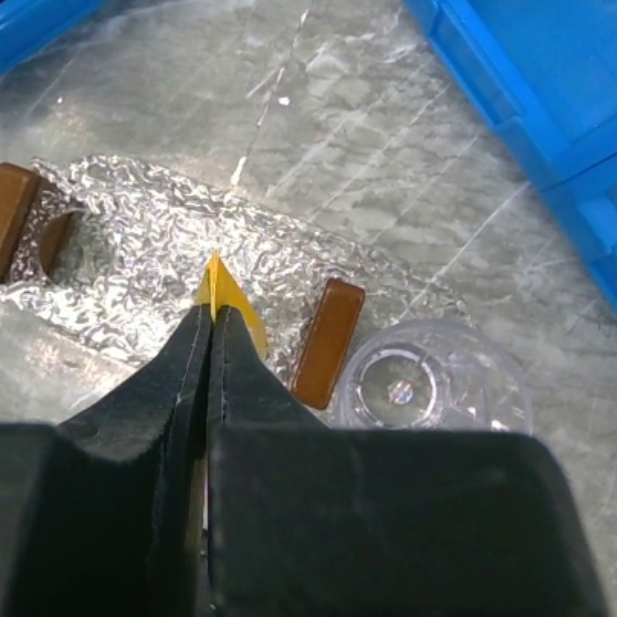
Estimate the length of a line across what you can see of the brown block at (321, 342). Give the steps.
Physical size ≈ 1.9 cm
Edges: (307, 337), (347, 351)
Apparent size = √((347 - 307)² + (351 - 337)²) = 42 px
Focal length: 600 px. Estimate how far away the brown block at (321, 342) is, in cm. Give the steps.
Depth = focal length · physical size / apparent size = 600 · 1.9 / 42 = 27.1 cm
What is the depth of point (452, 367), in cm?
34.3
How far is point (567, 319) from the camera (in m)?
0.34
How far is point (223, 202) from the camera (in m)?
0.37
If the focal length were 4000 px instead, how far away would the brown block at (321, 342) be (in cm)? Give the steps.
Depth = focal length · physical size / apparent size = 4000 · 1.9 / 42 = 181.0 cm
